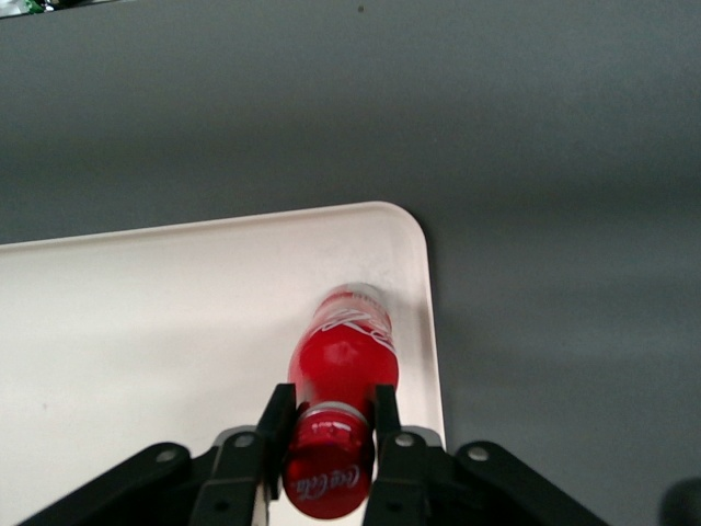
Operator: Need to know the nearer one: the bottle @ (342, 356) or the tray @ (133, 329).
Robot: the bottle
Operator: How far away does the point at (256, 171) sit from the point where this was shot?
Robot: about 317 mm
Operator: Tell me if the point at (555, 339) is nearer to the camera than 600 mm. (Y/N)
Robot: Y
